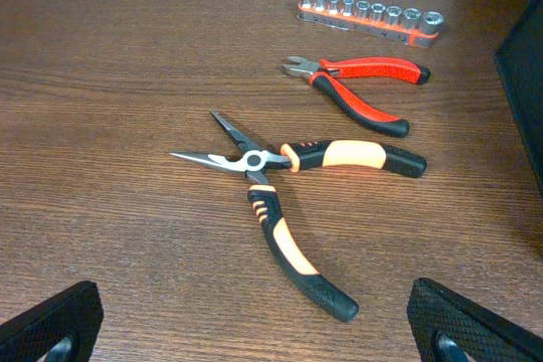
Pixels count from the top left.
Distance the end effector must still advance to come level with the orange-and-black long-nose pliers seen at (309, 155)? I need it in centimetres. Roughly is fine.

roughly 13 centimetres

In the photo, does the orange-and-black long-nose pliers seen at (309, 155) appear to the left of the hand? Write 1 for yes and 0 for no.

0

